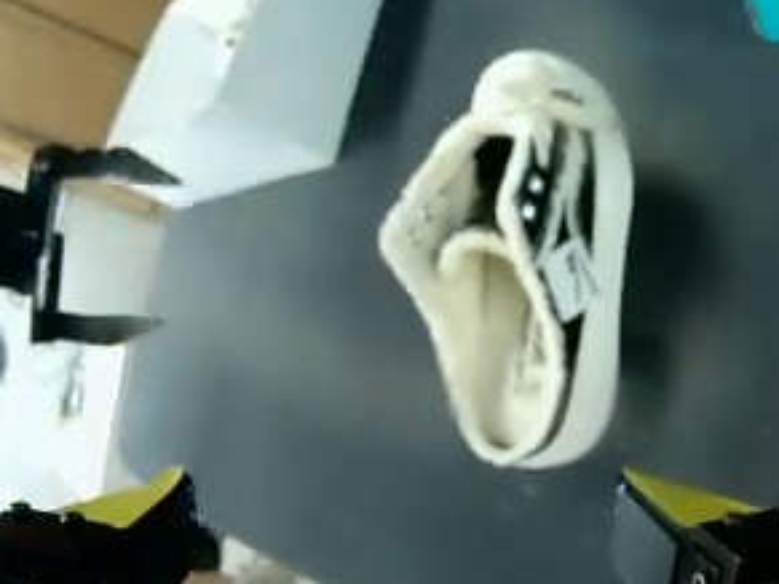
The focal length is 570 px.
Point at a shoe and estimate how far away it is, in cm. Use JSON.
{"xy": [504, 231], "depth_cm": 24.9}
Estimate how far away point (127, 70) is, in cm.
137.3
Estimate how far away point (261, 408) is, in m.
0.509
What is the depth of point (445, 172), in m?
0.313
